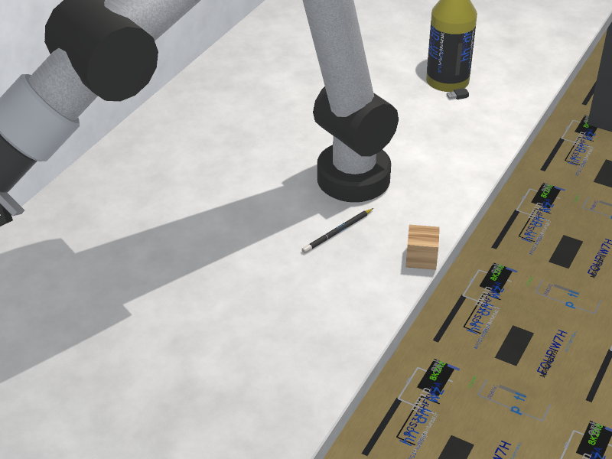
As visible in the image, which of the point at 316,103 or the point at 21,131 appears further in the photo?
the point at 316,103

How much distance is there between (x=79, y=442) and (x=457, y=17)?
2.690 ft

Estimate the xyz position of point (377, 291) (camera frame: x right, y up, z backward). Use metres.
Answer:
(0.088, -0.076, -1.276)

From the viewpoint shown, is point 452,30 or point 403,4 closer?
point 452,30

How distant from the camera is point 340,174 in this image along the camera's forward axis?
1.394m

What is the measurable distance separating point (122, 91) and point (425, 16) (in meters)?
0.896

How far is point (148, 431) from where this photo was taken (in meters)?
1.118

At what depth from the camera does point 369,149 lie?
1.353 meters

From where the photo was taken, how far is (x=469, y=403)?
2.208 metres

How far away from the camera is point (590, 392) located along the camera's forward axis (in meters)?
2.230

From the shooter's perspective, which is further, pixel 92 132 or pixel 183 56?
pixel 183 56

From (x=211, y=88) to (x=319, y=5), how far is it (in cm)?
45.2

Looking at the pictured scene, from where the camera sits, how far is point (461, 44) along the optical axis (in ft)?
5.076

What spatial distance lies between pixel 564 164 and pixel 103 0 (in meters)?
2.025

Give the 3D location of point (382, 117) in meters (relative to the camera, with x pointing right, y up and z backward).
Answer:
(0.099, 0.144, -1.336)

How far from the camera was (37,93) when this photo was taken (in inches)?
38.66

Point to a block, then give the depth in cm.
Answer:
[422,247], 128.2 cm

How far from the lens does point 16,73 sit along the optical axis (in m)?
1.568
